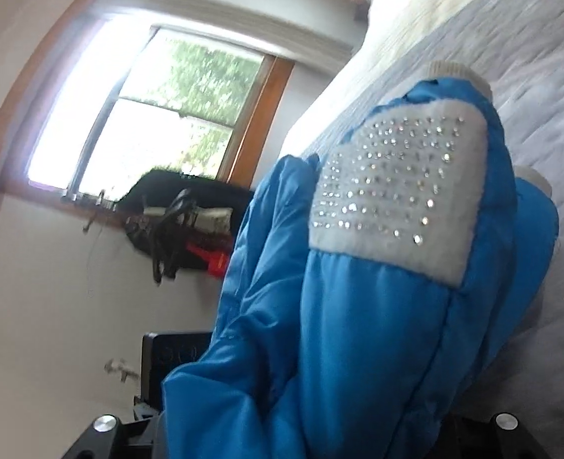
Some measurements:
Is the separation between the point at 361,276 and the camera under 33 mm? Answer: no
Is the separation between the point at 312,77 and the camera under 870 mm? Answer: no
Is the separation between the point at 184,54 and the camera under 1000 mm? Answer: no
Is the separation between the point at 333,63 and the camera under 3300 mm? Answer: yes
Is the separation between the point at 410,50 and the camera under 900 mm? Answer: yes
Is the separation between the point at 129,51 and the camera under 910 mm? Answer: no
